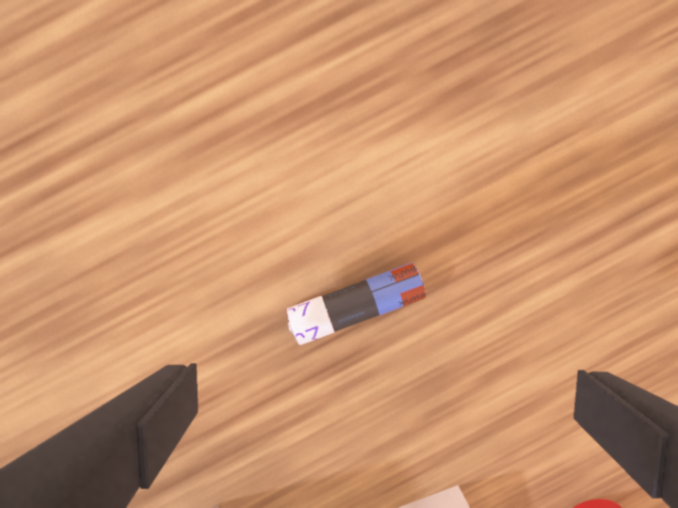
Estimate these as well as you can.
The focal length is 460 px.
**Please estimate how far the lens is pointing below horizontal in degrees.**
75°

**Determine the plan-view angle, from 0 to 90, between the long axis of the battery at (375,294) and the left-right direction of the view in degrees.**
19°

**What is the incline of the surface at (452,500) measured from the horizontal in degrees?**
90°

